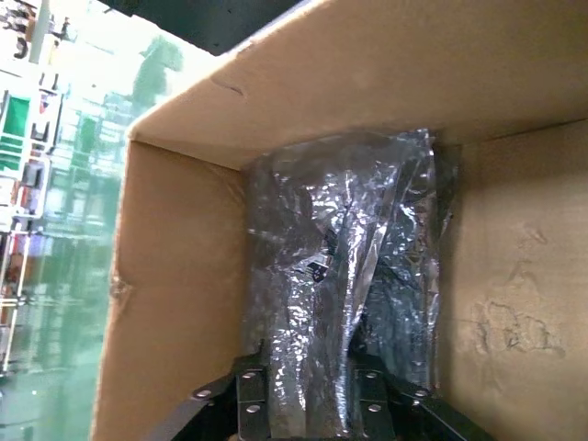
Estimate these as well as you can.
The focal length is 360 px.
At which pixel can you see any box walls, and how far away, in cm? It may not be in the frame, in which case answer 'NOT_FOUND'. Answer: (x=179, y=277), 27 centimetres
